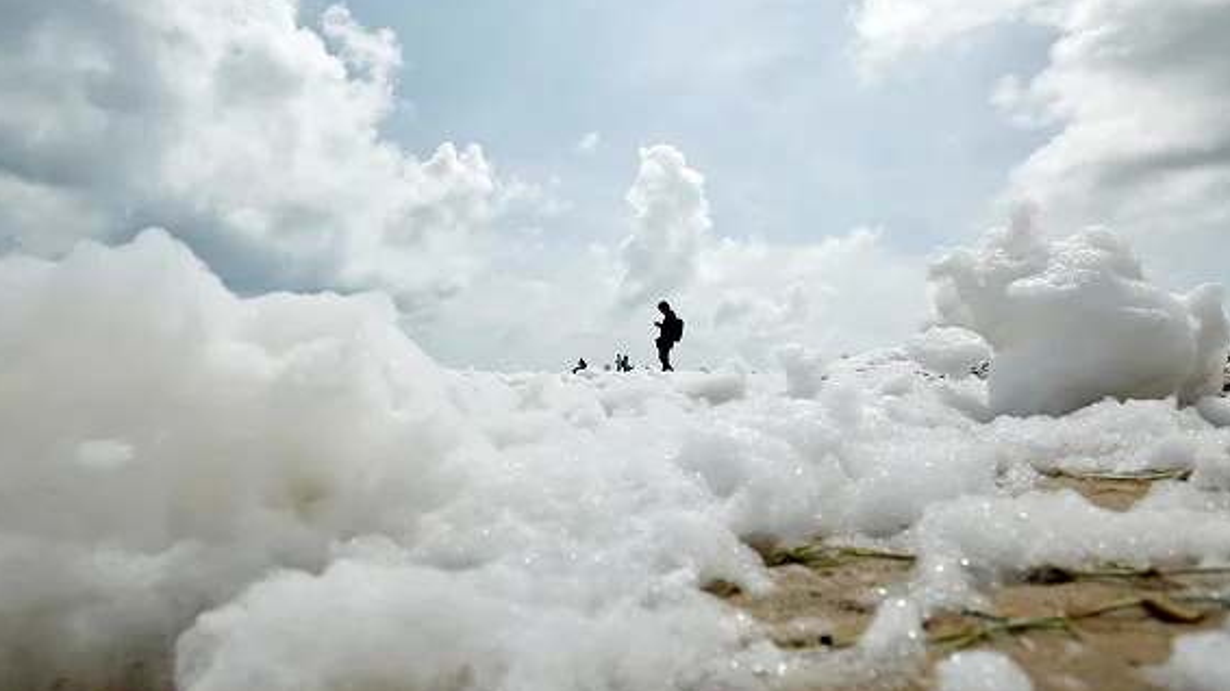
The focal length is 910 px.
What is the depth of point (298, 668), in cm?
74.9
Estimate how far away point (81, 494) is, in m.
0.945
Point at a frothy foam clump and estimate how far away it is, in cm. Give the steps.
Position in the image: (1078, 320)
Edge pixels: (931, 277), (1224, 363)
Span in the image = √((1224 − 931)² + (363 − 277)²) = 305 px
Physical span ≈ 62.0 cm
Distance from the camera = focal length × physical span / span in the image = 910 × 62.0 / 305 = 185.0 cm
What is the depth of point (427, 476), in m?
1.134
